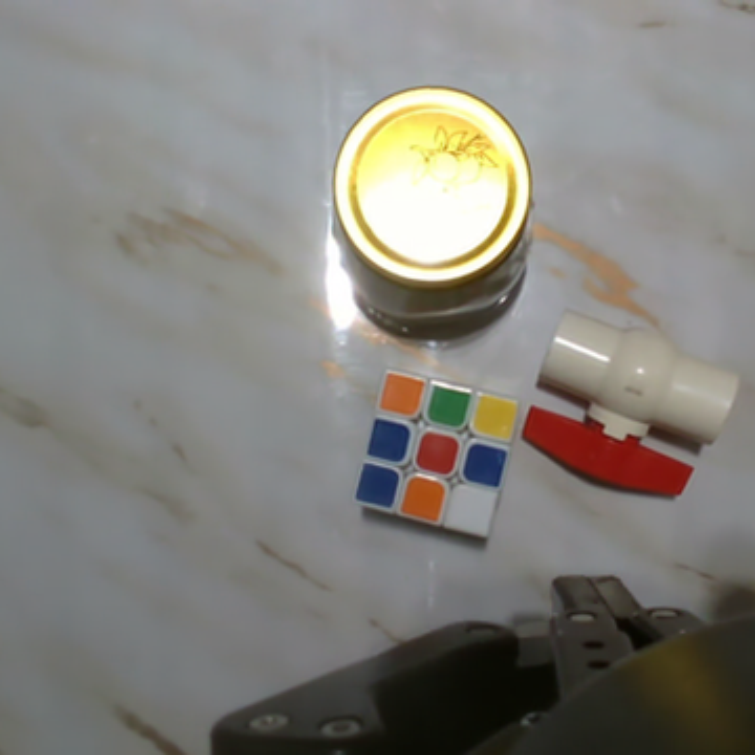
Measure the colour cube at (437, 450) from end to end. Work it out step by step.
Real size ≈ 5.4 cm
Opposite edges: (420, 520), (454, 384)
Size in pixels = sqrt((454 - 420)^2 + (520 - 384)^2) = 140 px
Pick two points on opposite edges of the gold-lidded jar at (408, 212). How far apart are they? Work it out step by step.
Real size ≈ 6.8 cm
Opposite edges: (336, 212), (529, 212)
Size in pixels = 529 - 336 = 193 px
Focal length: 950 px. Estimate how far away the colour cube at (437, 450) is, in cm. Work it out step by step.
Depth = focal length * real size / size in pixels = 950 * 5.4 / 140 = 36.6 cm
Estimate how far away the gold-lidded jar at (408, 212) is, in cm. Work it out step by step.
Depth = focal length * real size / size in pixels = 950 * 6.8 / 193 = 33.5 cm
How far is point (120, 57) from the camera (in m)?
0.430
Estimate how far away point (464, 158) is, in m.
0.336
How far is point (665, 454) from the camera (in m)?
0.417
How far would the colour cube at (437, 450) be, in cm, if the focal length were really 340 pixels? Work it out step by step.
Depth = focal length * real size / size in pixels = 340 * 5.4 / 140 = 13.1 cm
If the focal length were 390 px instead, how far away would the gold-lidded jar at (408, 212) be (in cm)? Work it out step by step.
Depth = focal length * real size / size in pixels = 390 * 6.8 / 193 = 13.7 cm
